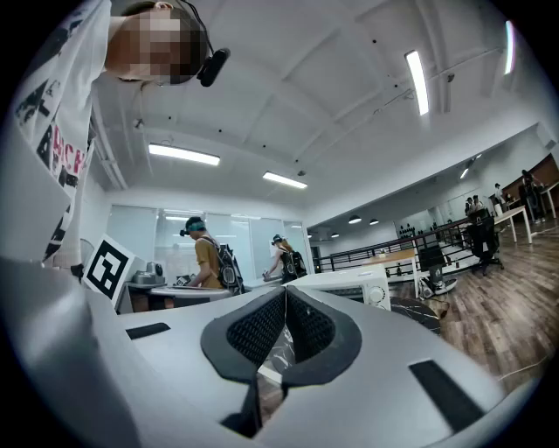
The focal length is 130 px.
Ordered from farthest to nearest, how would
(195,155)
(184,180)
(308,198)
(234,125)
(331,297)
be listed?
(308,198), (184,180), (234,125), (195,155), (331,297)

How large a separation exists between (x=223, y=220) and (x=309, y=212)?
9.140 ft

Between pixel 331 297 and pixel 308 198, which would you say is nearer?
pixel 331 297

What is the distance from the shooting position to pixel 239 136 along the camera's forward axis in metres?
2.52

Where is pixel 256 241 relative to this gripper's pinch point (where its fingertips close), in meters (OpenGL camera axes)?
(-0.769, -0.406, -3.400)

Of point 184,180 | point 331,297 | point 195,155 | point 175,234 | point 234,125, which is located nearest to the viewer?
point 331,297

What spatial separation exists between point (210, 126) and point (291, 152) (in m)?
2.02

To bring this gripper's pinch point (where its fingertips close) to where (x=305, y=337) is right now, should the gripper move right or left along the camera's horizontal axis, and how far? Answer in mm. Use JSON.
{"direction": "right", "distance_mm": 21}

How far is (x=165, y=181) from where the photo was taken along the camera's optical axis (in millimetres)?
2823

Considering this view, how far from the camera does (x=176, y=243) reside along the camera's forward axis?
104.83 inches

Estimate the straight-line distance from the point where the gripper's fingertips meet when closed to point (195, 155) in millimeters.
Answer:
2724

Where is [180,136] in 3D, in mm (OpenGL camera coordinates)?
(-2211, 1840, -2057)

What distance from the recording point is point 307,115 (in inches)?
90.40

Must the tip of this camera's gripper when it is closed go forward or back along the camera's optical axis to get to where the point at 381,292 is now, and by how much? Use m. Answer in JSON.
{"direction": "forward", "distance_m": 0.210}

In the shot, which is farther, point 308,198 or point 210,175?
point 308,198

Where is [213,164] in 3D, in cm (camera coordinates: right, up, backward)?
(-135.7, 113.9, -220.7)

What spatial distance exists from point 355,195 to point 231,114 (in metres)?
3.57

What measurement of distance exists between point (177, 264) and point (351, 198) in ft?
15.77

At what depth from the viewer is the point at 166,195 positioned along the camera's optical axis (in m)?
2.76

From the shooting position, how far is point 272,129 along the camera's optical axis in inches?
99.66

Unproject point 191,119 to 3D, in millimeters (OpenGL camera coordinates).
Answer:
(-1834, 2055, -1869)

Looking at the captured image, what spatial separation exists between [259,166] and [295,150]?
105.2cm

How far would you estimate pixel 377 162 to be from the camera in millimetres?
2850

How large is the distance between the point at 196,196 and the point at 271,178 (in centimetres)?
214.8

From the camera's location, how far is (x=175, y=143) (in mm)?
2153

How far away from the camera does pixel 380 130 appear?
7.586 feet
